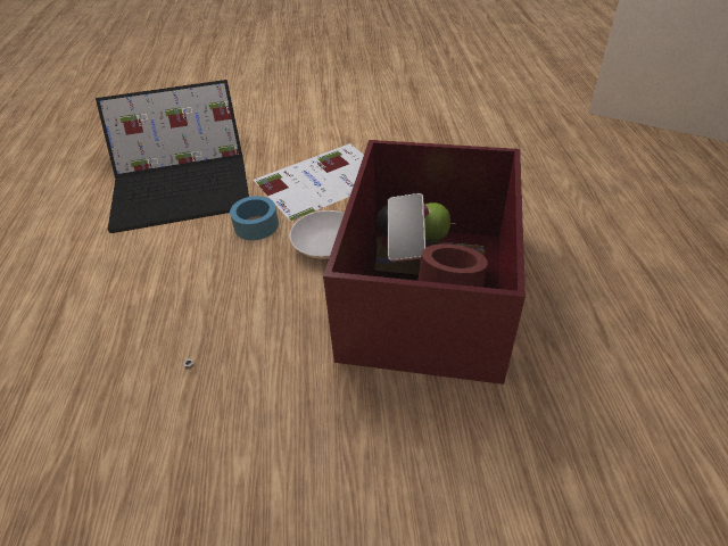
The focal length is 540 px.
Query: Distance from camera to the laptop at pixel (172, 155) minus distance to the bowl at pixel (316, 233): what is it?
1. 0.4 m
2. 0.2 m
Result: 2. 0.2 m
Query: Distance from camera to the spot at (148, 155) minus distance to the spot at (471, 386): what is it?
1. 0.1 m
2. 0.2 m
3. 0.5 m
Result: 3. 0.5 m
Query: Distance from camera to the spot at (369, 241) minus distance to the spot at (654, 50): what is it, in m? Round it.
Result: -0.2 m
